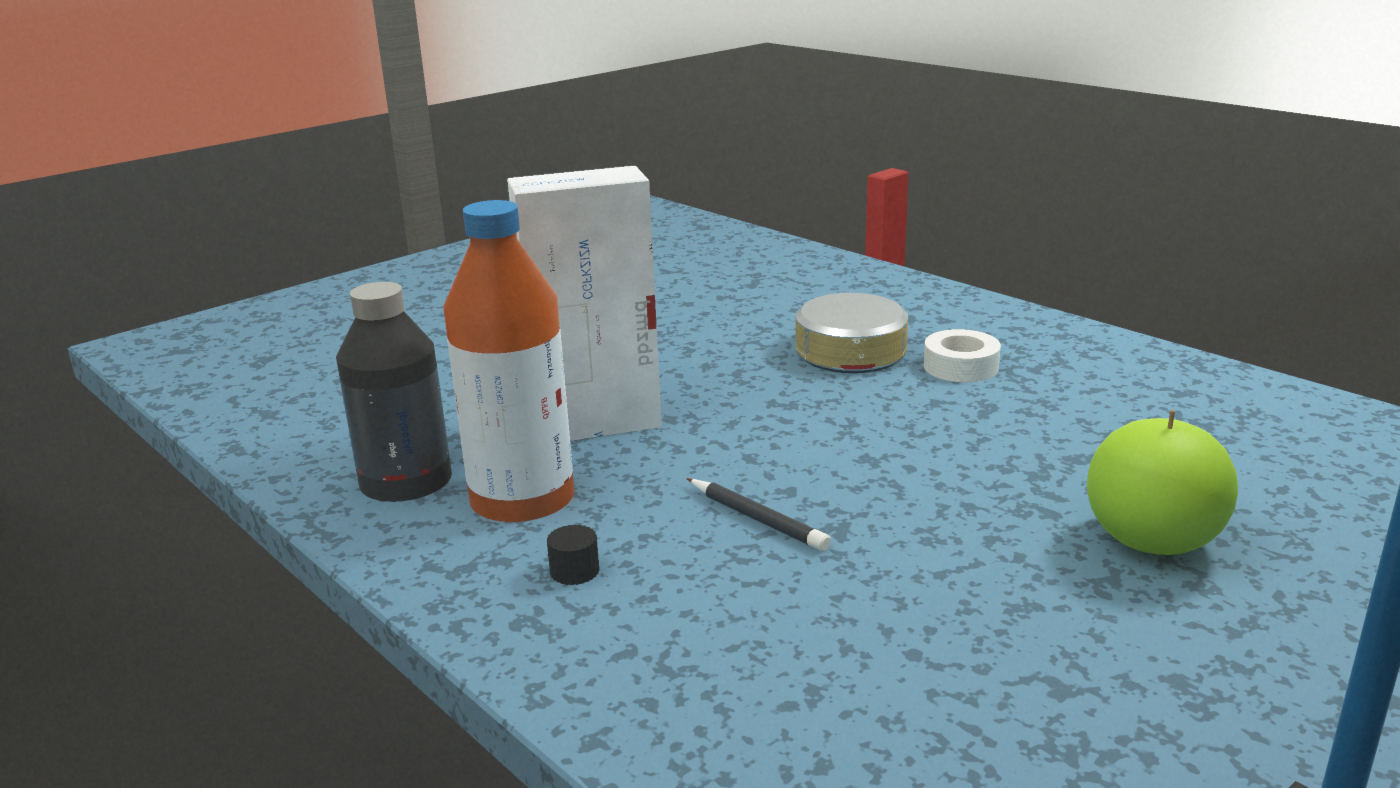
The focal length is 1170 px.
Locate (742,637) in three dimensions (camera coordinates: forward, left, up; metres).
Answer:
(0.590, -0.021, -0.122)

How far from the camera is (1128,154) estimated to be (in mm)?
4201

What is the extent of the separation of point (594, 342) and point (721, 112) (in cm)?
445.3

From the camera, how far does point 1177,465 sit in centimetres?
60.7

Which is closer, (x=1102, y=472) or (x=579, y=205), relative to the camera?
(x=1102, y=472)

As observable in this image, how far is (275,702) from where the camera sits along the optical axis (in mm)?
1641

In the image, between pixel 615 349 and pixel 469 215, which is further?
pixel 615 349

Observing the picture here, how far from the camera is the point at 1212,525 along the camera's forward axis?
2.008 feet

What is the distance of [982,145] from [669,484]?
393.5cm

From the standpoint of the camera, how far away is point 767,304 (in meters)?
1.01

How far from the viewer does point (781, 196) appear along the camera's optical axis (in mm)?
3853

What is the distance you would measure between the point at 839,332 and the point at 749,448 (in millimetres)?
138

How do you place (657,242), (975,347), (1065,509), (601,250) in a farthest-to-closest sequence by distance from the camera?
(657,242) → (975,347) → (601,250) → (1065,509)

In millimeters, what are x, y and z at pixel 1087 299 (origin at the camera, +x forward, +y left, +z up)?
(2933, -968, 236)

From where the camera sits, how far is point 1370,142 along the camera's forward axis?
4.25 meters

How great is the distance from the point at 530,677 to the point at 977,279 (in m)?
2.69

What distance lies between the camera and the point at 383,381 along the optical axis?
68.8 cm
